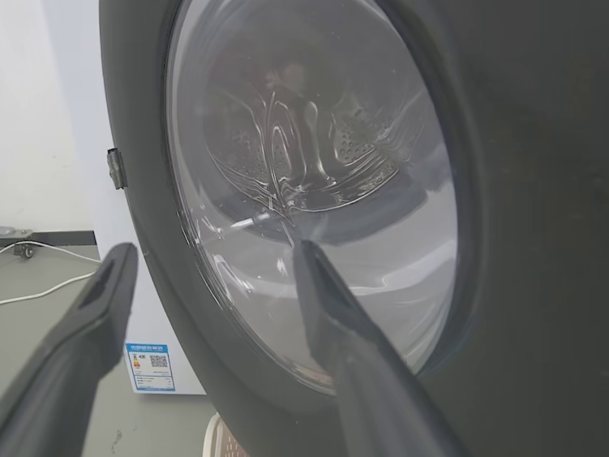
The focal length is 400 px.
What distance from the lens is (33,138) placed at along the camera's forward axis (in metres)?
0.987

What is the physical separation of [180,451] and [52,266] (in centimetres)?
74.2

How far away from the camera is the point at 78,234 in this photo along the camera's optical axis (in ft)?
3.743

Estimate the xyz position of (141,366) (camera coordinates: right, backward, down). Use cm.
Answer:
(-26.9, -62.2, 23.1)

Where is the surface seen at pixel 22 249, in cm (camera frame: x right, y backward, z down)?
(-85.5, -106.8, 6.5)

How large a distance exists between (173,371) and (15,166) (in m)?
0.842

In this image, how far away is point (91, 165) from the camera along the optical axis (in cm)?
44.8

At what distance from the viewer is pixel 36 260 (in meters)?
1.075

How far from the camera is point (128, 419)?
0.644 metres

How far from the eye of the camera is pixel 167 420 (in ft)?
2.135

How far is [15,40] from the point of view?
0.868 metres

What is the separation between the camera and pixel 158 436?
622 millimetres

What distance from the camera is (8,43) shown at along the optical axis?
870 millimetres

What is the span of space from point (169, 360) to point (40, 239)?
824 mm

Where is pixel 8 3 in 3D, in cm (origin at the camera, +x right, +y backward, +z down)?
(-71.1, -82.9, -55.4)
